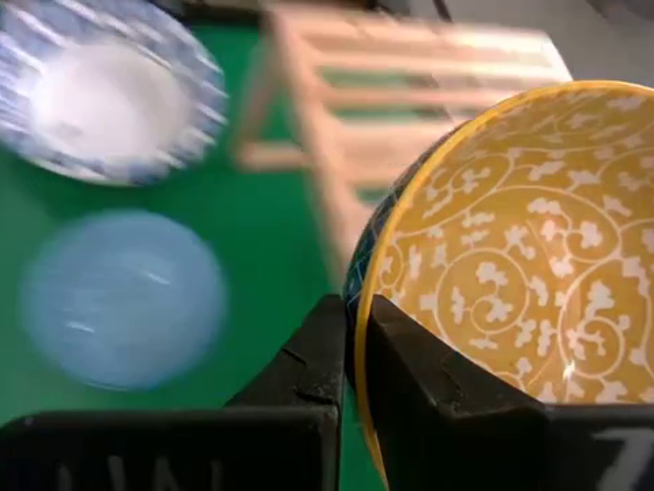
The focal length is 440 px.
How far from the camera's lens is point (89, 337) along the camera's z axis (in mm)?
297

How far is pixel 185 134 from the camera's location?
0.359 metres

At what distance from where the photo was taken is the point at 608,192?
15.1cm

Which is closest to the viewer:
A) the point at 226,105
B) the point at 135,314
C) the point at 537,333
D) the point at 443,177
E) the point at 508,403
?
the point at 508,403

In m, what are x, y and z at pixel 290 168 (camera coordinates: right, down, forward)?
(-0.035, -0.075, 0.433)

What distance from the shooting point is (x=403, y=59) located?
299mm

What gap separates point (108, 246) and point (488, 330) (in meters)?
0.262

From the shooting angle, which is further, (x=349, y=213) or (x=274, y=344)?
(x=274, y=344)

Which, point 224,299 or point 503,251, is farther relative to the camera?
point 224,299

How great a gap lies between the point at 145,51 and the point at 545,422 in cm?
43.8

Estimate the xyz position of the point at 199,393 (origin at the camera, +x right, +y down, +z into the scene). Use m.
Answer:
(-0.096, 0.111, 0.333)

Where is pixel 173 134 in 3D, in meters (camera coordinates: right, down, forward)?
(-0.126, -0.091, 0.365)

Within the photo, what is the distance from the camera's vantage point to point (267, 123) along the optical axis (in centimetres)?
43.8

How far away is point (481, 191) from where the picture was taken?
14.4 centimetres

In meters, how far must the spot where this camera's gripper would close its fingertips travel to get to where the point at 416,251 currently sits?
0.039

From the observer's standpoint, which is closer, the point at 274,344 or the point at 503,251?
the point at 503,251

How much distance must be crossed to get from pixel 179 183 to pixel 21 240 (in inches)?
4.94

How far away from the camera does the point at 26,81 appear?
0.354m

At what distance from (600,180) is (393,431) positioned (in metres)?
0.119

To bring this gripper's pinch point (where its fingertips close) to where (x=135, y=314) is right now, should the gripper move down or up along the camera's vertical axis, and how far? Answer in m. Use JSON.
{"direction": "down", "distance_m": 0.032}

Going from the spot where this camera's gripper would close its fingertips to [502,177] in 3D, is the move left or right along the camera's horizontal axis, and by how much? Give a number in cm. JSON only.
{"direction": "right", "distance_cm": 4.7}

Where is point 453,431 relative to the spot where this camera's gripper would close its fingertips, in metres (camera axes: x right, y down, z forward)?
(0.007, 0.005, -0.053)

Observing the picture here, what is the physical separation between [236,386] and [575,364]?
0.255 metres

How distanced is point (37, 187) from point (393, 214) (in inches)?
13.39

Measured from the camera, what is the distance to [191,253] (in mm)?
312

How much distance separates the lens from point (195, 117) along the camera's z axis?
36.8 centimetres

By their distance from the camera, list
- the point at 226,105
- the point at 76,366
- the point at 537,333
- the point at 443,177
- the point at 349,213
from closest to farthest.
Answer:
the point at 443,177 → the point at 537,333 → the point at 349,213 → the point at 76,366 → the point at 226,105
